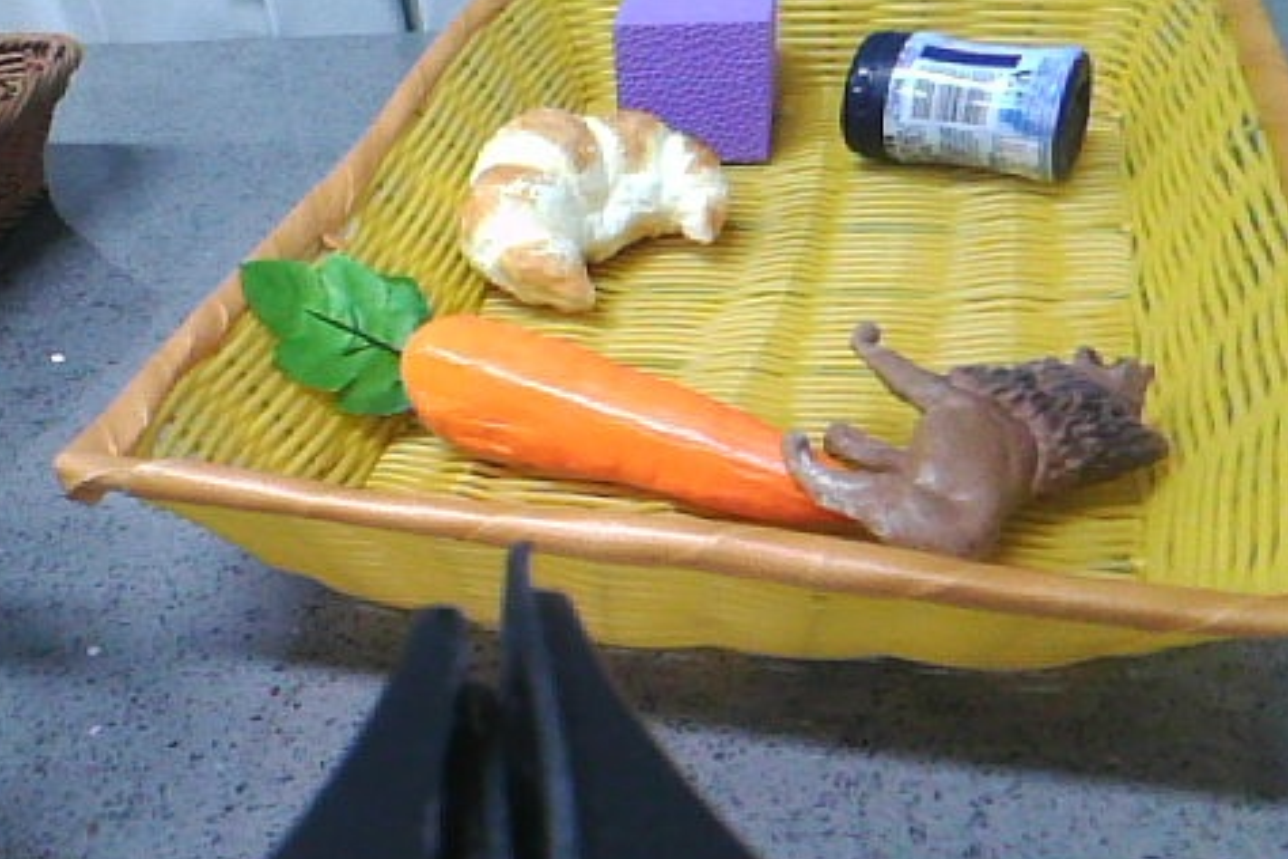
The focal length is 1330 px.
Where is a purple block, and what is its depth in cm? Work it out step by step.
Pixel: (691, 36)
Opposite edges: (615, 62), (775, 62)
Span in the image = 775 - 615 = 160 px
True span ≈ 6.0 cm
Depth = focal length * true span / span in the image = 1330 * 6.0 / 160 = 49.9 cm
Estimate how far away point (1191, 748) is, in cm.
29.6
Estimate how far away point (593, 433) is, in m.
0.37
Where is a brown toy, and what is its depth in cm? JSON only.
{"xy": [1012, 436], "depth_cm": 33.1}
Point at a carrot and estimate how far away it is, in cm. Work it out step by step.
Pixel: (523, 398)
Opposite edges: (400, 363), (789, 474)
Span in the image = sqrt((789 - 400)^2 + (474 - 363)^2) = 405 px
True span ≈ 11.4 cm
Depth = focal length * true span / span in the image = 1330 * 11.4 / 405 = 37.4 cm
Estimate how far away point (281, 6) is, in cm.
77.7
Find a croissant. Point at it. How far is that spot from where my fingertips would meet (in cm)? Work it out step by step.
Where the fingertips would meet: pixel (503, 705), depth ≈ 11.7 cm
Croissant: pixel (571, 186), depth ≈ 46.7 cm
Ahead = object depth - fingertip depth = 46.7 - 11.7 = 35.0 cm
Right of the fingertips ≈ 3.3 cm
Down from the fingertips ≈ -8.5 cm
Total distance = sqrt(ahead^2 + right^2 + down^2) = sqrt(35.0^2 + 3.3^2 + (-8.5)^2) = 36.2 cm
